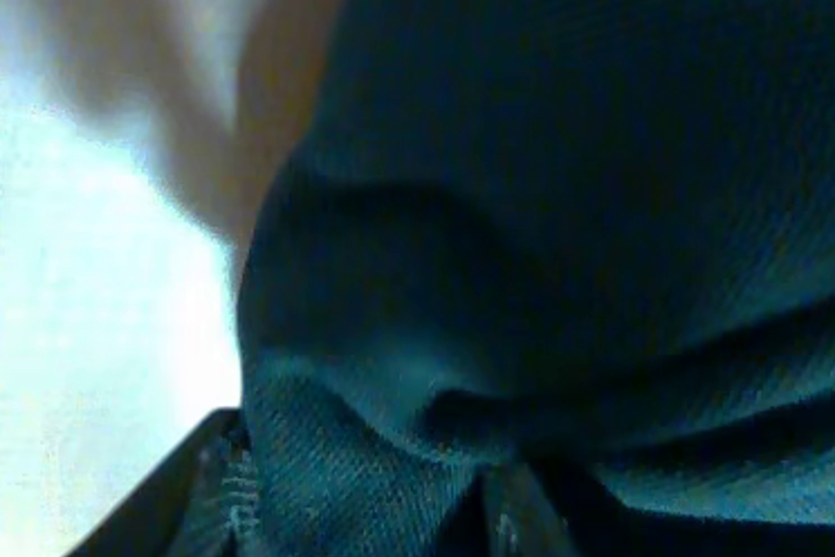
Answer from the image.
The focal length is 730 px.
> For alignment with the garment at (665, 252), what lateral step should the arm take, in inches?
1.3 right
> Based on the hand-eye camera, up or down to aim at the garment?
up
